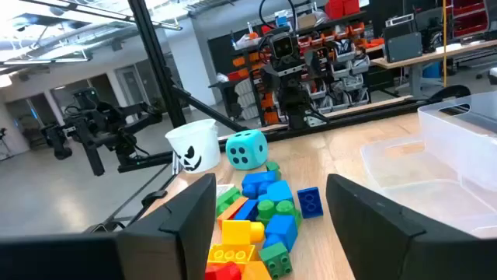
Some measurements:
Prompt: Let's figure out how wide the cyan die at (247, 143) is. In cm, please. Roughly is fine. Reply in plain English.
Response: A gripper closing on the cyan die at (247, 143) needs an opening of about 11 cm.

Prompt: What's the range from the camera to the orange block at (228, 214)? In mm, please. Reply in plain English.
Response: Measured from the camera, the orange block at (228, 214) is 395 mm away.

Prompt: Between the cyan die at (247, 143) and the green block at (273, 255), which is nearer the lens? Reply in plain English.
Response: Of the green block at (273, 255) and the cyan die at (247, 143), the shallower in depth is the green block.

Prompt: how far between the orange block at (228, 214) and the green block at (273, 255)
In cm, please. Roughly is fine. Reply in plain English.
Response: The estimated distance from the green block at (273, 255) to the orange block at (228, 214) is 12 cm.

